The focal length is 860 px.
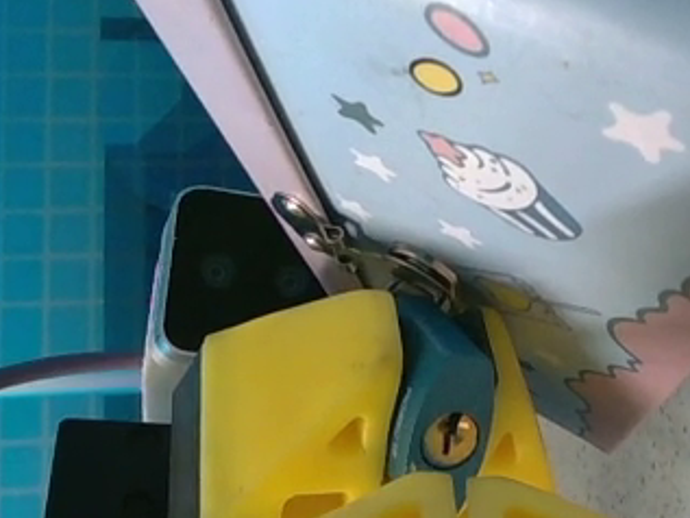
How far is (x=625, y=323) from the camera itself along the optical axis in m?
0.104

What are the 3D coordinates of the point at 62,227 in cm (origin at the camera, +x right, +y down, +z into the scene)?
(-22.6, -2.7, 72.2)

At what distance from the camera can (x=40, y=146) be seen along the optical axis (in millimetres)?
724

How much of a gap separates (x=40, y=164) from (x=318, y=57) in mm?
686

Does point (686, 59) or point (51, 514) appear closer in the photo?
point (686, 59)

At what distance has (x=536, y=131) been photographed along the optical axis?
0.073m

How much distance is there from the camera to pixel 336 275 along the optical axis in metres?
0.168

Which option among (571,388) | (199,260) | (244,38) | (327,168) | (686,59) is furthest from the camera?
(199,260)

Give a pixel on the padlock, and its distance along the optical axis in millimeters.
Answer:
[432,392], 114 millimeters

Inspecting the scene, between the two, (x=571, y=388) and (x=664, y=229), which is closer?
(x=664, y=229)

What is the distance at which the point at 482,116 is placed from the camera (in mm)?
77

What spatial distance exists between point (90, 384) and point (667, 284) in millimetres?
676

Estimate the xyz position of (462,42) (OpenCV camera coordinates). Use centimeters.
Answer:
(0.9, -1.7, 6.7)

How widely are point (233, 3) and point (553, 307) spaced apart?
0.194 feet

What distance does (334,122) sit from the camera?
0.099m

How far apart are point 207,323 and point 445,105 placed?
0.450 feet

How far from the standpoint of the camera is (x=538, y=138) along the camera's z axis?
0.243ft

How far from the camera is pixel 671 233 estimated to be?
0.076 meters
